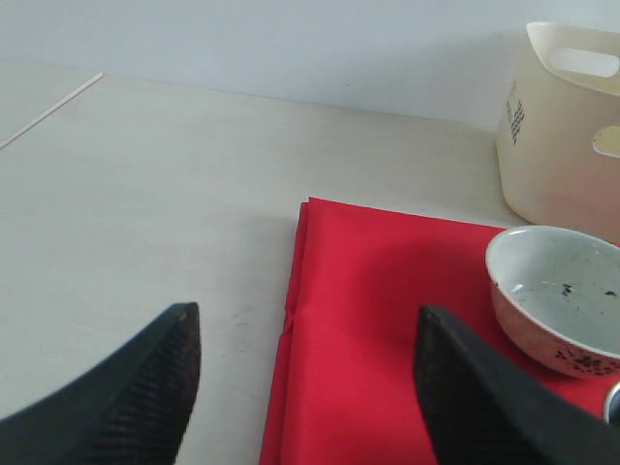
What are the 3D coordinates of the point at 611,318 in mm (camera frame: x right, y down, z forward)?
(206, 73, 327)

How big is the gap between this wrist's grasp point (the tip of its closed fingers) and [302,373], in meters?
0.179

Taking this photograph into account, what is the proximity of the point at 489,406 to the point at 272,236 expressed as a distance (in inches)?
13.80

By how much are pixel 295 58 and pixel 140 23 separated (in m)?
0.211

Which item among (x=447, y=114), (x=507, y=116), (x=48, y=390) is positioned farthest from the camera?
(x=447, y=114)

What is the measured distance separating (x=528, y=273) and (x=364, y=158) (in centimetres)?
23.7

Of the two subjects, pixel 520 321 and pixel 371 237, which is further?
pixel 371 237

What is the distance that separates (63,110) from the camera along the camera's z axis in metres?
0.586

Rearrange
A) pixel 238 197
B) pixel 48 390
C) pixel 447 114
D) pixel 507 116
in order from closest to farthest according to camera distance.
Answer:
pixel 48 390, pixel 238 197, pixel 507 116, pixel 447 114

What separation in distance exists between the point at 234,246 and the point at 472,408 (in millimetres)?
335

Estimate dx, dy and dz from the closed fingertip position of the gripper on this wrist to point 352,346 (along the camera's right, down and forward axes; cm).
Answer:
(2.7, 5.8, 19.7)

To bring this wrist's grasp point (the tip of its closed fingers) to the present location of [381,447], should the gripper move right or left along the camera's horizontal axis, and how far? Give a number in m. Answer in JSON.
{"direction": "right", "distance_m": 0.038}

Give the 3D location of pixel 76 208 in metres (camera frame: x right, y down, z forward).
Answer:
(-0.208, -0.002, 0.431)

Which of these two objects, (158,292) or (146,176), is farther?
(146,176)

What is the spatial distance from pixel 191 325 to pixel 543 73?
1.334 feet

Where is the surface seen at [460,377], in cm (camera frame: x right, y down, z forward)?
(2.9, 3.1, 9.1)

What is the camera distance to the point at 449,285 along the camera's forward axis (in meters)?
0.368

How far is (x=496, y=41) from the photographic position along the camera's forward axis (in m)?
0.593

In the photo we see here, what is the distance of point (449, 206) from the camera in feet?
1.597

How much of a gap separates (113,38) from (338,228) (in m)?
0.461

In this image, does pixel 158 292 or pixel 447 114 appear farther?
pixel 447 114

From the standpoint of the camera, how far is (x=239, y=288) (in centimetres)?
36.8

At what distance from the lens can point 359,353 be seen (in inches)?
12.33

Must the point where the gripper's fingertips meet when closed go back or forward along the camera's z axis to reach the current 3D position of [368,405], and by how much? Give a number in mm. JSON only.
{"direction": "forward", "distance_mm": 163}

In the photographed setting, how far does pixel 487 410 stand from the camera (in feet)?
0.259

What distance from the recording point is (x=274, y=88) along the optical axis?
0.667 metres

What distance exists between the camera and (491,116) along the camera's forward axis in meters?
0.648
